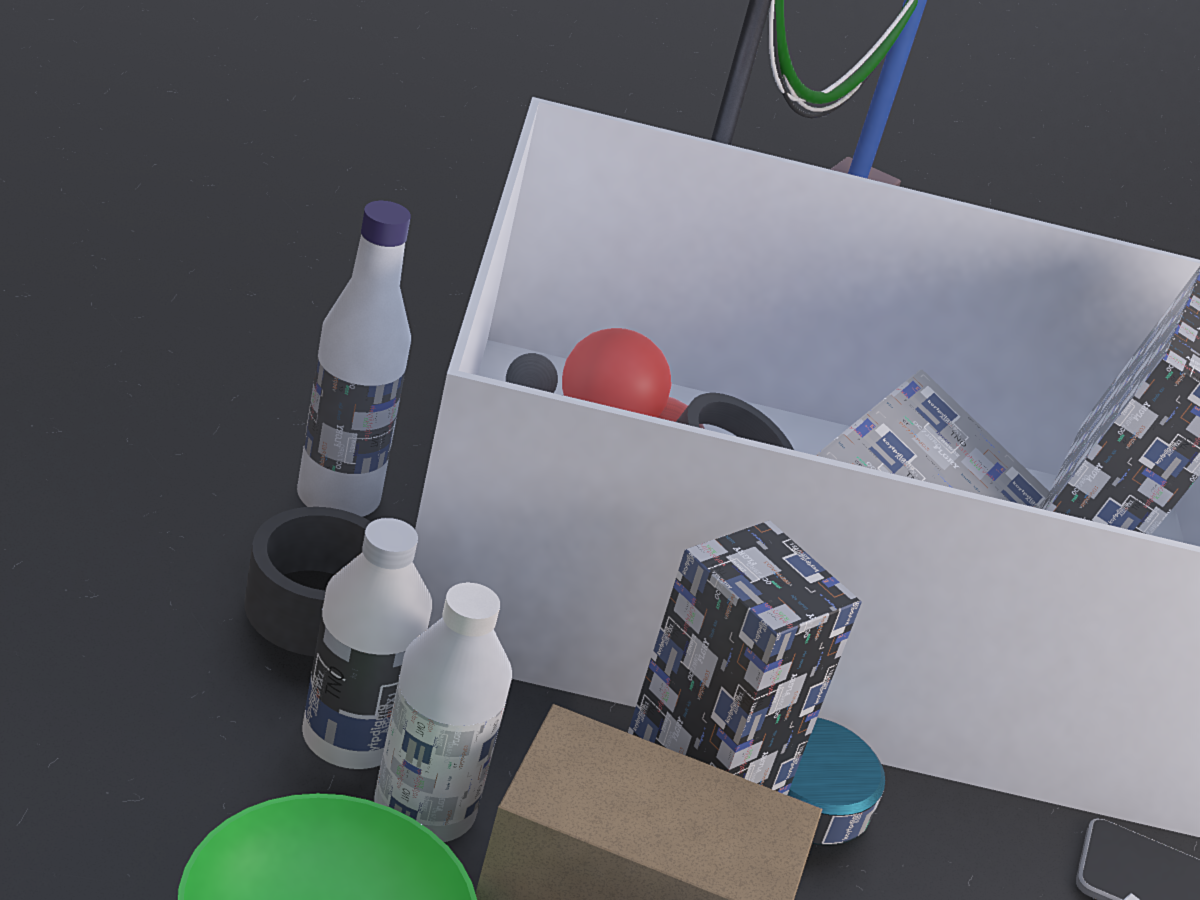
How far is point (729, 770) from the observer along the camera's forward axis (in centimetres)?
108.1

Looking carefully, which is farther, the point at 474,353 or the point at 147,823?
the point at 474,353

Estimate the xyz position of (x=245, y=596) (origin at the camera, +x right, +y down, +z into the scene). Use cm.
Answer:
(-23.1, 9.6, 123.5)

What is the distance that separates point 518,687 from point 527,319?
40.6 cm

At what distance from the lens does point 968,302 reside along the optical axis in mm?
1493

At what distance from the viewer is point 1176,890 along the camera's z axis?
1197 millimetres

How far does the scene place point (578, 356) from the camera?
52.04 inches

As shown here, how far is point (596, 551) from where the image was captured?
1.170m

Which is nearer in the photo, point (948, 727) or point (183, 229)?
point (948, 727)

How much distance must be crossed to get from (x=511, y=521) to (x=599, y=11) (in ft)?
3.796

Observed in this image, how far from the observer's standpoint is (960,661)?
1191 mm

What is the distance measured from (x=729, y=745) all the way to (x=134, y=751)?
0.350m

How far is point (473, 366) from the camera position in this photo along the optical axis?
4.466ft

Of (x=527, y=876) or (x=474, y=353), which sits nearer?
(x=527, y=876)

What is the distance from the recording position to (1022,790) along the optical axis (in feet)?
4.091

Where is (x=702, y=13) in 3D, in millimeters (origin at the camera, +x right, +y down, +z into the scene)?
(122, -518, 2243)

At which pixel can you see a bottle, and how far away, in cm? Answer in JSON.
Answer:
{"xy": [447, 715], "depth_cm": 104.6}

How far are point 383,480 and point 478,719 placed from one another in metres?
0.325
